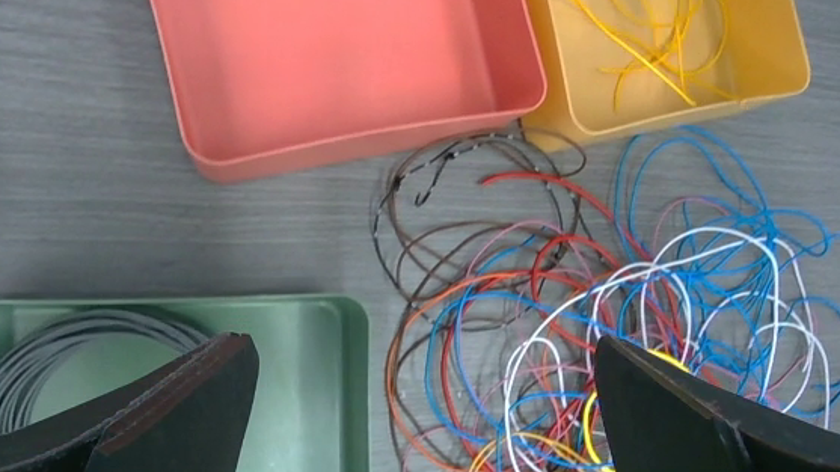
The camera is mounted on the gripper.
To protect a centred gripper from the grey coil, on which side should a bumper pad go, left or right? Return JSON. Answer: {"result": "left"}
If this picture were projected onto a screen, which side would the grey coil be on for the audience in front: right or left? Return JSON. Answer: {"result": "left"}
